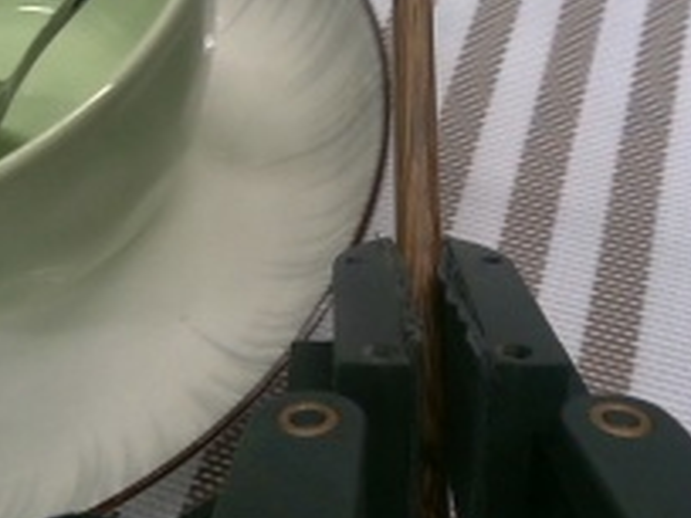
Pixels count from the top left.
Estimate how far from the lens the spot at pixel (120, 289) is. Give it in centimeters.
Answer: About 16.1 centimetres
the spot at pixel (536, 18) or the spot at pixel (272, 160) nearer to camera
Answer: The spot at pixel (272, 160)
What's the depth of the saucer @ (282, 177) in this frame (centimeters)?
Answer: About 16.9 centimetres
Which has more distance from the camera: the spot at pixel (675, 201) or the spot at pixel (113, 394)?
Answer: The spot at pixel (675, 201)
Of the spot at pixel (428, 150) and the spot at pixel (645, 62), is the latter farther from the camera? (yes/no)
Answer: Yes
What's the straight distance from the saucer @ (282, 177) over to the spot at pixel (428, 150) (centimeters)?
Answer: About 7.3 centimetres
